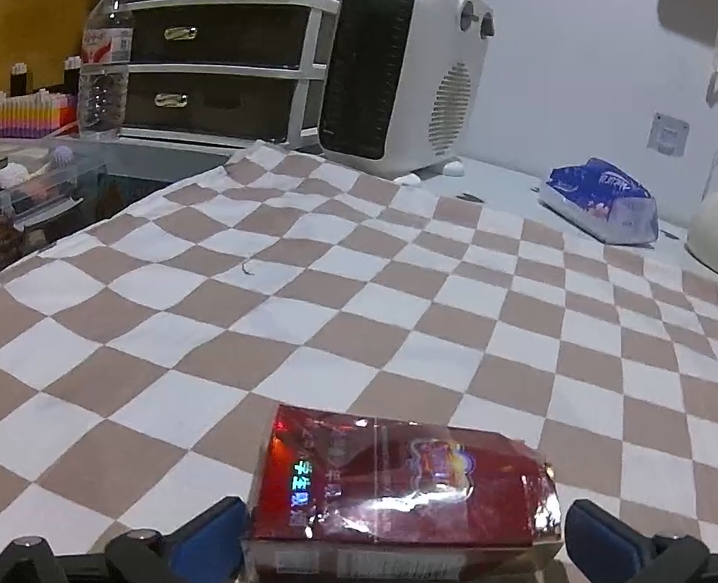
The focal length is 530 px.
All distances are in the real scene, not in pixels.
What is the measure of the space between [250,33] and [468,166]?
33.7cm

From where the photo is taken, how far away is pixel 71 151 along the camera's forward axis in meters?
0.579

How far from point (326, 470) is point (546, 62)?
0.710m

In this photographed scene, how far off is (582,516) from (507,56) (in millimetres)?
712

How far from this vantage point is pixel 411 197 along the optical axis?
0.459m

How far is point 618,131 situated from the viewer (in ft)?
2.170

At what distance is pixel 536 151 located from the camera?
71.9cm

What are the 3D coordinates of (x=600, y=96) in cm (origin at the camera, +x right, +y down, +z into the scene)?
(33.0, -29.1, 65.4)

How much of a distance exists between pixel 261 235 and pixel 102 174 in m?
0.360

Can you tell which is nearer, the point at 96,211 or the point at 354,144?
the point at 354,144

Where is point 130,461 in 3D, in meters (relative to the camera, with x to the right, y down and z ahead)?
(-0.081, 0.055, 0.162)

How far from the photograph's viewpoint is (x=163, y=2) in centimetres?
57.2

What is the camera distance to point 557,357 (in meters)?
0.262

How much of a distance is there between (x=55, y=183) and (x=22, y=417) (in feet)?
1.413

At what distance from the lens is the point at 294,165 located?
47.7 cm

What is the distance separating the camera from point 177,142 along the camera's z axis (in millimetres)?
596

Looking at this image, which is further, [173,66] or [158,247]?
[173,66]

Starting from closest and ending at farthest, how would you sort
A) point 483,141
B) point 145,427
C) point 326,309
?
point 145,427, point 326,309, point 483,141

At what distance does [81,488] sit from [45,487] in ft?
0.045

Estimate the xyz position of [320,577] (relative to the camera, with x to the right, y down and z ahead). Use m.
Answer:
(-0.012, 0.080, 0.133)

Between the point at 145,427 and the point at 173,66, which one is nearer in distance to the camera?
the point at 145,427

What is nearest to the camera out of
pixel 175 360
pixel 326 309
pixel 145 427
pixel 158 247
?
pixel 145 427

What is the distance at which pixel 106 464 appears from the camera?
0.523ft
